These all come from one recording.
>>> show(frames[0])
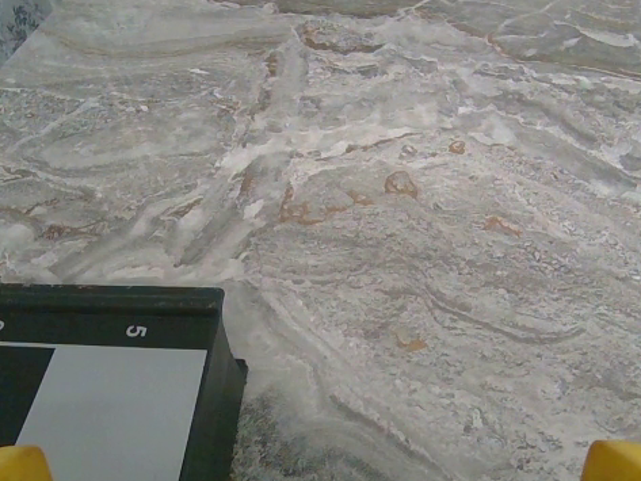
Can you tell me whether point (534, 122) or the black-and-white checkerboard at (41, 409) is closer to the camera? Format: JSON {"estimate": "black-and-white checkerboard at (41, 409)"}
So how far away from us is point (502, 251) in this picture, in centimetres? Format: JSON {"estimate_cm": 19.5}
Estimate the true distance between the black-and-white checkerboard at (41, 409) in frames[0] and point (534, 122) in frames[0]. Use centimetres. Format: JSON {"estimate_cm": 22.2}
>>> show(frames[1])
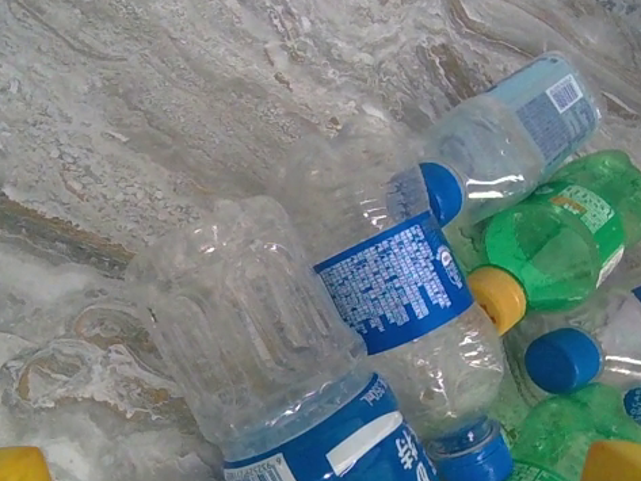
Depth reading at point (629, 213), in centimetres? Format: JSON {"estimate_cm": 28.9}
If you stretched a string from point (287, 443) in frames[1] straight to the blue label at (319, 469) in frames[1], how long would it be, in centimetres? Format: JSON {"estimate_cm": 1.2}
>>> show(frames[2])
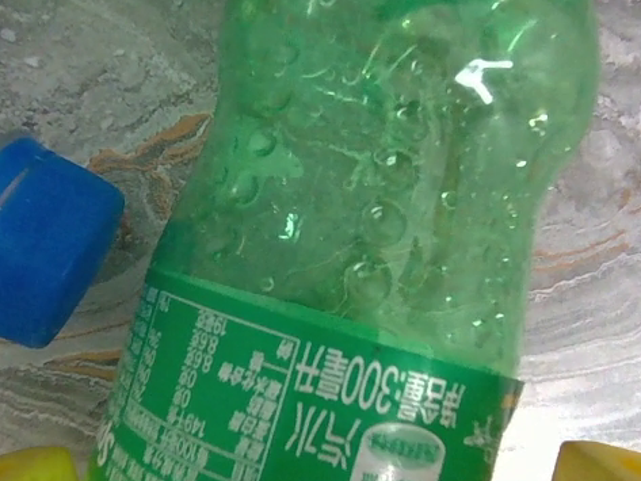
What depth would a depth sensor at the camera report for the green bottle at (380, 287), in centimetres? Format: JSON {"estimate_cm": 6.2}
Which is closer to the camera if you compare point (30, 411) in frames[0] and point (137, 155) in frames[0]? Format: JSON {"estimate": "point (30, 411) in frames[0]"}
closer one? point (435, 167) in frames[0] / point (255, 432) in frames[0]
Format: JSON {"estimate": "point (255, 432) in frames[0]"}
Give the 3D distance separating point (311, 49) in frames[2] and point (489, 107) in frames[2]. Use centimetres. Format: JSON {"estimate_cm": 2.5}
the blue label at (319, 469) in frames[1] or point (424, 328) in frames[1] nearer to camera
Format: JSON {"estimate": "blue label at (319, 469) in frames[1]"}
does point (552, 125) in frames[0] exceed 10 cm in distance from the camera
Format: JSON {"estimate": true}
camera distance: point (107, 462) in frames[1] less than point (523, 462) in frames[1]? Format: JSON {"estimate": true}
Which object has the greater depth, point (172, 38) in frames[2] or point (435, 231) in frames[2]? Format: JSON {"estimate": "point (172, 38) in frames[2]"}
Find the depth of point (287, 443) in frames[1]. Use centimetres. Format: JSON {"estimate_cm": 15.2}
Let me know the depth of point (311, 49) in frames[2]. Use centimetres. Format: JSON {"estimate_cm": 7.3}
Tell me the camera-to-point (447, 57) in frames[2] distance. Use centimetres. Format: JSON {"estimate_cm": 7.3}
